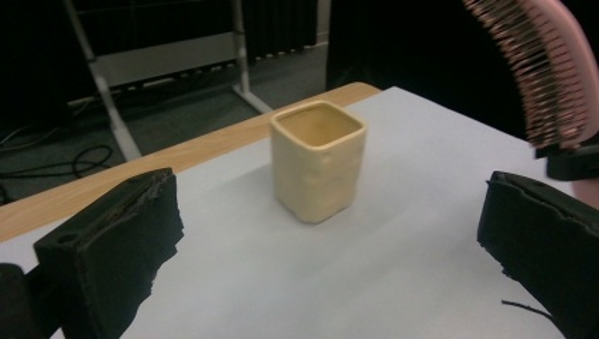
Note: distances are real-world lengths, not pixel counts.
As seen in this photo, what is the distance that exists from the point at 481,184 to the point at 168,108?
1.762 meters

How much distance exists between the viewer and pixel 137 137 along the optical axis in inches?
61.54

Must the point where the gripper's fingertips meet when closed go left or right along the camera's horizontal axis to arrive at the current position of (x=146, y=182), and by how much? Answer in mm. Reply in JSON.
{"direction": "left", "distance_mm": 50}

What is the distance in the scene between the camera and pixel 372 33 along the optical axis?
4.219ft

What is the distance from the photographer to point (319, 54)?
2542 millimetres

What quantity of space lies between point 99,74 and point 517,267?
5.586ft

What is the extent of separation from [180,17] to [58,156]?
95.0 cm

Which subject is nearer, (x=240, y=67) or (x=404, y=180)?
(x=404, y=180)

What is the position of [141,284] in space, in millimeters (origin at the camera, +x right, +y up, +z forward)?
(-37, -27, 71)

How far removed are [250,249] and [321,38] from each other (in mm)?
2715

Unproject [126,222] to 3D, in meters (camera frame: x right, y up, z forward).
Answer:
(-0.038, -0.012, 0.067)

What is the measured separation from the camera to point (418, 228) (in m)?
0.356

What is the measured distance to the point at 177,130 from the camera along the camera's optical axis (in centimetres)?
162.5

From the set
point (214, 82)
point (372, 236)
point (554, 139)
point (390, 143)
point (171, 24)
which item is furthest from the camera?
point (214, 82)

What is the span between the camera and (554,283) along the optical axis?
0.223ft

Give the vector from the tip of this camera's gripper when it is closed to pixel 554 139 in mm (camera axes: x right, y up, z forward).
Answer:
(155, 26, 84)

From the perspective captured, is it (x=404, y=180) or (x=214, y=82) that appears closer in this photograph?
(x=404, y=180)

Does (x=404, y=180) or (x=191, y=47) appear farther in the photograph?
(x=191, y=47)

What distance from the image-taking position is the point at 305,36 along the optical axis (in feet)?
8.146

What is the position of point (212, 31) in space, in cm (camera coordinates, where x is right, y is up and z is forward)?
(-52.4, 84.5, 186.8)

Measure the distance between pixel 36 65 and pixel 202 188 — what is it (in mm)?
1335

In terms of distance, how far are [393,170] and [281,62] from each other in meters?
2.124

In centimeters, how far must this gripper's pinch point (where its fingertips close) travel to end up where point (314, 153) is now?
17.5

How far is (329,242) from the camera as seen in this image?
337 mm

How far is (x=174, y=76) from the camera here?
2059mm

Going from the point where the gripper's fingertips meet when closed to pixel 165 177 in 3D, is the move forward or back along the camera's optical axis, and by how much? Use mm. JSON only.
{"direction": "back", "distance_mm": 28}

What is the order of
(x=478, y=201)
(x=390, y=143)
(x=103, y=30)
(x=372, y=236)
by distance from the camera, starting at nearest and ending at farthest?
1. (x=372, y=236)
2. (x=478, y=201)
3. (x=390, y=143)
4. (x=103, y=30)
